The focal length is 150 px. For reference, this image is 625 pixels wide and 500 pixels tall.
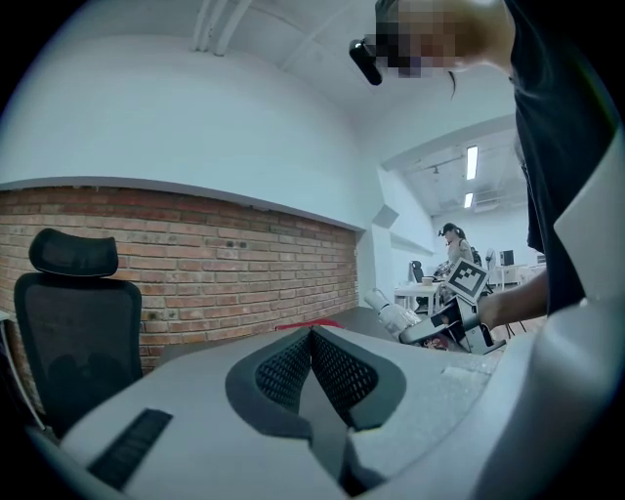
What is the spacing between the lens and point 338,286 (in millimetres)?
1242

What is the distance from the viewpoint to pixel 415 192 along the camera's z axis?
133.51 inches

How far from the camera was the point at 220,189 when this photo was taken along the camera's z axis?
61.1 cm

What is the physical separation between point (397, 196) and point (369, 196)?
1.386 m

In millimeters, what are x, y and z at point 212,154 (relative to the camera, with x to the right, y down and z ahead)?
(-508, -493, 586)

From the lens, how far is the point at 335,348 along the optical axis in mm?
81

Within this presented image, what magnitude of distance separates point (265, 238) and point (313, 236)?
15.55 inches

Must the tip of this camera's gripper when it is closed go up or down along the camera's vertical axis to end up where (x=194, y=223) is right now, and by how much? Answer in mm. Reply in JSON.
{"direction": "up", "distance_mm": 200}

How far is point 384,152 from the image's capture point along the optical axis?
4.381ft

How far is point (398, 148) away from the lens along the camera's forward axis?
3.980ft

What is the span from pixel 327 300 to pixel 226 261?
79.2 centimetres

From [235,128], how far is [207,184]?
424 millimetres

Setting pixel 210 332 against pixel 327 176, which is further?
pixel 327 176

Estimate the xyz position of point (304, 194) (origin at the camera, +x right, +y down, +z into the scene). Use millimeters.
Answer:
(-55, -375, 937)

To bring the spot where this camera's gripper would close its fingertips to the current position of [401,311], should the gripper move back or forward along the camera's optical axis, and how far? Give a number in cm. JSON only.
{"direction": "forward", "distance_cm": 15.8}

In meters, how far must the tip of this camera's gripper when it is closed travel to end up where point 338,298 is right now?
1.187

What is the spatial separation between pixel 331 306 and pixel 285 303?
0.429 metres

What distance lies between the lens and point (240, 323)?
2.366ft

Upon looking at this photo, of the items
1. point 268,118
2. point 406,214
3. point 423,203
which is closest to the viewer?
point 268,118

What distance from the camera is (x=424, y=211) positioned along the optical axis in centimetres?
380.8

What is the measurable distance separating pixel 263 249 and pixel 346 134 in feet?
5.374

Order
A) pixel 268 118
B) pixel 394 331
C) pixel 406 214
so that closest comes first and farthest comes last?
pixel 394 331 < pixel 268 118 < pixel 406 214

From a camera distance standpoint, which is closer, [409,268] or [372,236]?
[372,236]

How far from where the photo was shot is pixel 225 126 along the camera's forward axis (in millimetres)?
624

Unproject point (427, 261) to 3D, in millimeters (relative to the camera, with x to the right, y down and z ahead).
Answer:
(3491, 295, 3841)

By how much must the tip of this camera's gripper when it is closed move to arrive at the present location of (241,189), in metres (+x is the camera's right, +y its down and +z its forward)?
(-0.369, -0.368, 0.569)

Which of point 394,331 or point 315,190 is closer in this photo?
point 394,331
